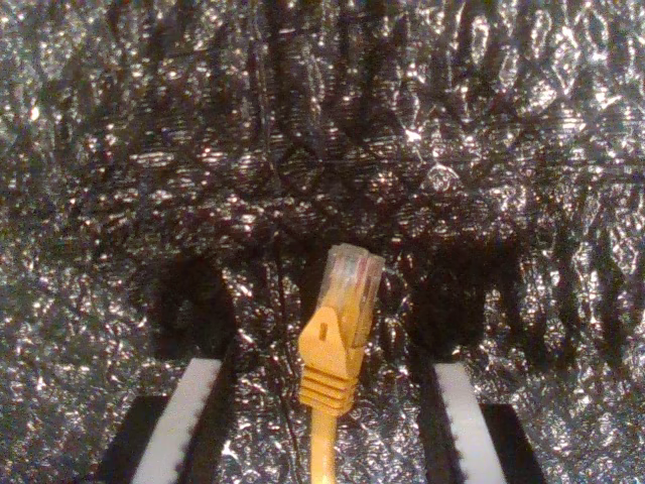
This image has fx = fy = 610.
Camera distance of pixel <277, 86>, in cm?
12.5 centimeters
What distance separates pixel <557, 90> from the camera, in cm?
12.6 centimeters
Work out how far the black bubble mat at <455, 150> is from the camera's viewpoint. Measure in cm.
13.0 centimeters
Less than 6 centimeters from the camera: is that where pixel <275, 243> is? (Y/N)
N
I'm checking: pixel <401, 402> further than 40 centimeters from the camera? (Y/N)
N
